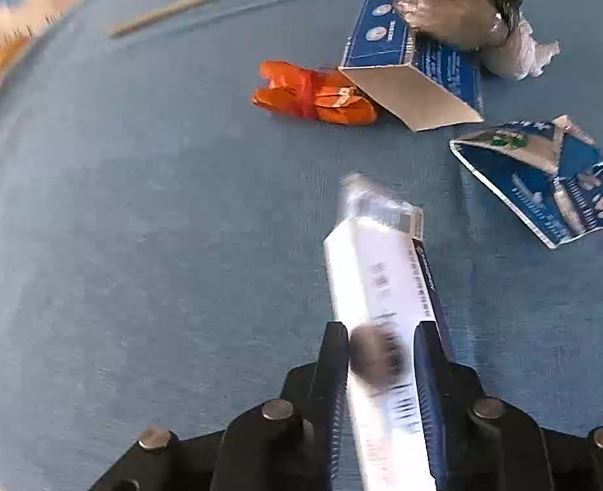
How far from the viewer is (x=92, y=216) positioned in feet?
0.687

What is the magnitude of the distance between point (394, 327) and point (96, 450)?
0.485 ft

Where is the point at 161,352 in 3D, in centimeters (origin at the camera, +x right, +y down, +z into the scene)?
(-6.5, 4.8, 16.9)

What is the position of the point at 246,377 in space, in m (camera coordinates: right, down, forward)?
(-0.024, 0.054, 0.159)

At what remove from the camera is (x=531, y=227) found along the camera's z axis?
0.550ft

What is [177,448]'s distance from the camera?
73 millimetres

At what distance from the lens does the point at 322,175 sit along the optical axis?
197mm

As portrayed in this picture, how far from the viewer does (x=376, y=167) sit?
19.5 centimetres

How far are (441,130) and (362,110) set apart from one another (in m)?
0.045

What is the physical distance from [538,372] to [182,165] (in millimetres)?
205

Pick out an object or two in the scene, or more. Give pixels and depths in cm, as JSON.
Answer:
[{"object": "blue round table", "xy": [148, 188], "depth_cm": 21.1}, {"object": "crushed blue carton", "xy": [546, 180], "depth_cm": 15.5}, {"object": "long white medicine box", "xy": [383, 291], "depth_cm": 13.2}, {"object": "open blue carton", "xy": [415, 77], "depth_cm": 17.3}, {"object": "orange wrapper", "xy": [314, 100], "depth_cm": 20.5}, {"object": "white tissue wad", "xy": [523, 54], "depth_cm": 18.8}]

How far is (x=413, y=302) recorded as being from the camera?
13.2 cm

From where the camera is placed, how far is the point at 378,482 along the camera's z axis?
10.1 cm

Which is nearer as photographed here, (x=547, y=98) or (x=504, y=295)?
(x=504, y=295)

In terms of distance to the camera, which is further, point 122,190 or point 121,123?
point 121,123

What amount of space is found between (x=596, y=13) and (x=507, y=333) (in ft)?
1.081

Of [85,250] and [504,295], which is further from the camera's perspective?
[85,250]

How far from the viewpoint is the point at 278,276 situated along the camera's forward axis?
177 mm
